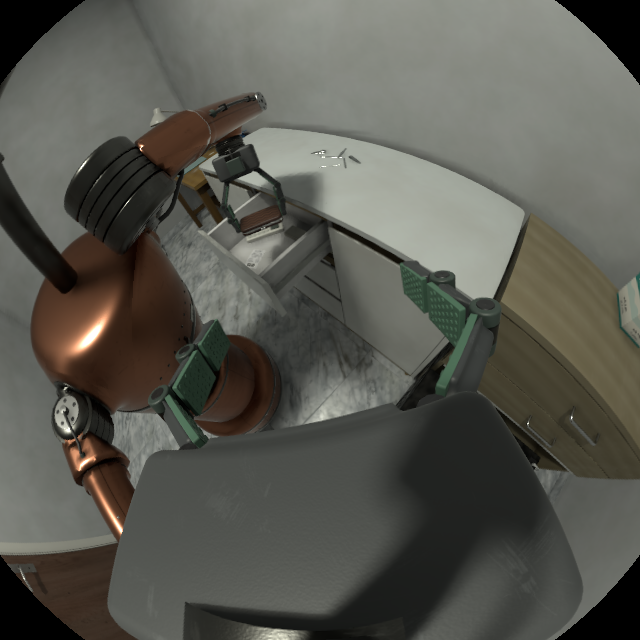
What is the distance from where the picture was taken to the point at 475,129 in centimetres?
39.7

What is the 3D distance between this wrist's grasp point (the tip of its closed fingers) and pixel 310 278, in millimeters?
817

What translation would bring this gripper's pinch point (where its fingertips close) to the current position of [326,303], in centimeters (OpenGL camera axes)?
(3.7, 6.4, -90.5)

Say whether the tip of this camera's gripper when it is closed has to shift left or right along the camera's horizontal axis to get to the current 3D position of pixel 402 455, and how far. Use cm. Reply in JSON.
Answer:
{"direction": "right", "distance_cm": 2.2}

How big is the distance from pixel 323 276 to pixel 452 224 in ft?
1.623

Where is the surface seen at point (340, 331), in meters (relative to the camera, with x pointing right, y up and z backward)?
(0.107, -0.060, -1.251)

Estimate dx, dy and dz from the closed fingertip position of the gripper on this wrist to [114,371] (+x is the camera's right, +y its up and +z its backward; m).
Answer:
(-0.330, -0.095, -0.115)

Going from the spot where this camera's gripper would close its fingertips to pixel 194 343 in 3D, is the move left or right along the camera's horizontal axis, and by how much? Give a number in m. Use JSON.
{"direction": "left", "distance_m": 0.076}

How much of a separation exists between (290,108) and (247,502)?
1203 millimetres

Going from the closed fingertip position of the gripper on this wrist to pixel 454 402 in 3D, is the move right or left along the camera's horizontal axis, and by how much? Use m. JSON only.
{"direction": "right", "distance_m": 0.035}

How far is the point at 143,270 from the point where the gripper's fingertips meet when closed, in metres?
0.347

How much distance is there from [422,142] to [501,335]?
61.0 cm

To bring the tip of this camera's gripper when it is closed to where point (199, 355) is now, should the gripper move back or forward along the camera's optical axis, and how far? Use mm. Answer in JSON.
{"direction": "back", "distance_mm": 35}

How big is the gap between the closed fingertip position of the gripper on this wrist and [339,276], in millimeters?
598

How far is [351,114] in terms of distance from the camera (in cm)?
62.6

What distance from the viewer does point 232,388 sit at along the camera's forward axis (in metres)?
0.821

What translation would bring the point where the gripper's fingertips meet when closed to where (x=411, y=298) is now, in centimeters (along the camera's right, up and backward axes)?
(7.0, 0.4, 1.5)

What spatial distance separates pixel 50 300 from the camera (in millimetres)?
245

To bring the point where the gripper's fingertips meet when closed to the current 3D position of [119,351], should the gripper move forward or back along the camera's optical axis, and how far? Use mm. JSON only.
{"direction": "forward", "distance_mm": 115}

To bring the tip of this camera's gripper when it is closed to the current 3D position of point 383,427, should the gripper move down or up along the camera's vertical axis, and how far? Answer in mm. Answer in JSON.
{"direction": "down", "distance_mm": 32}
